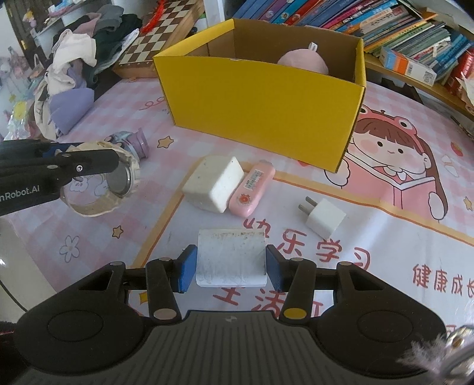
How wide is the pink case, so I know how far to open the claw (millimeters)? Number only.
25
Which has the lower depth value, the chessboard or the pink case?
pink case
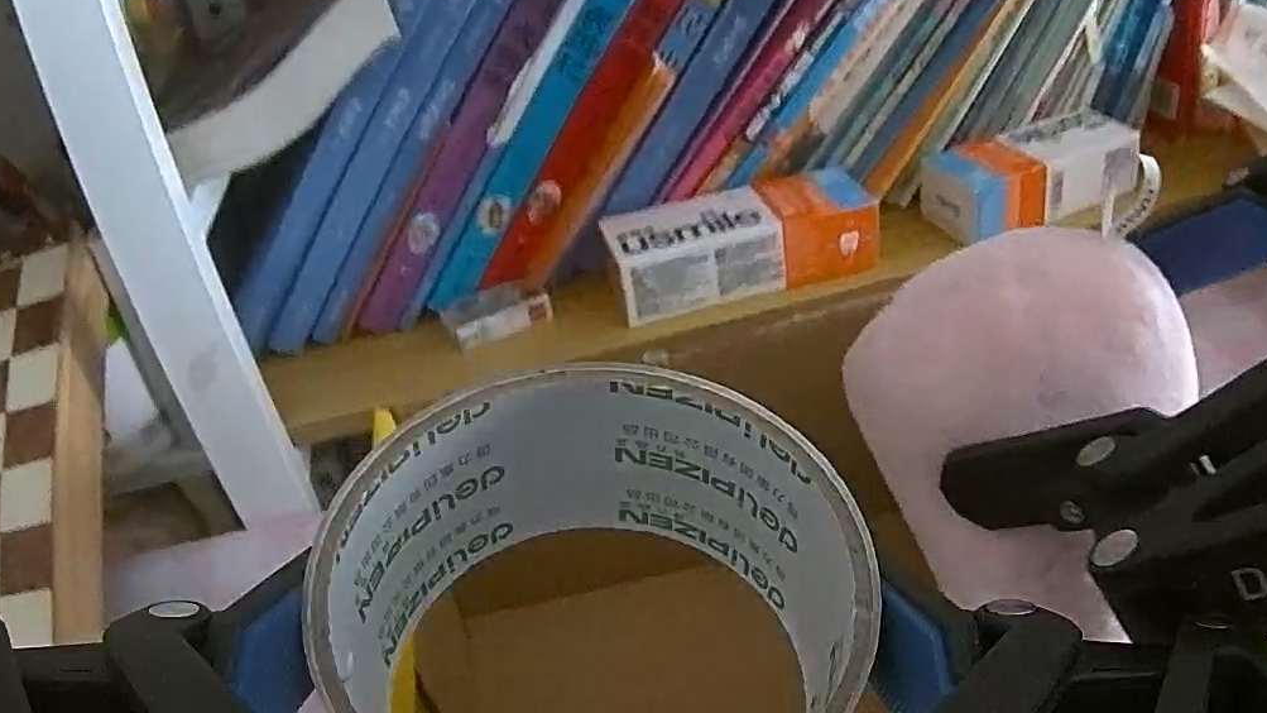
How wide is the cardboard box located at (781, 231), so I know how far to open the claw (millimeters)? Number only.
60
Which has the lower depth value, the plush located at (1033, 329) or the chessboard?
plush
